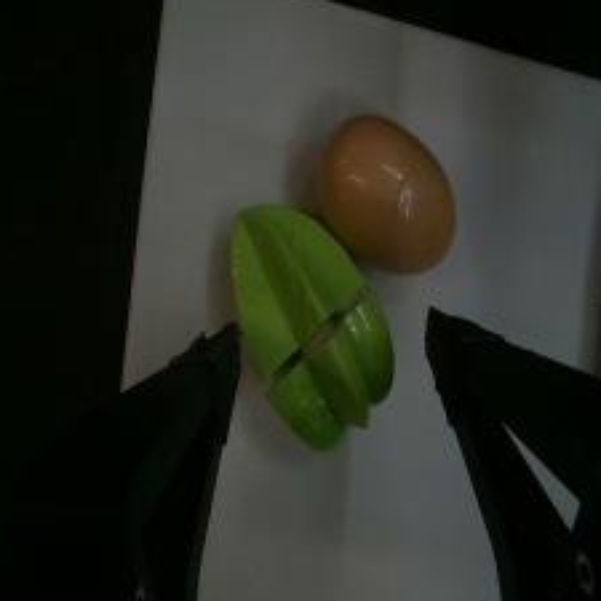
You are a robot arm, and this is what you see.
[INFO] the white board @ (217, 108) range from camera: 7.6 inches
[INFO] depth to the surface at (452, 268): 8.0 inches
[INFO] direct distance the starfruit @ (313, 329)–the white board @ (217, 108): 3.8 inches
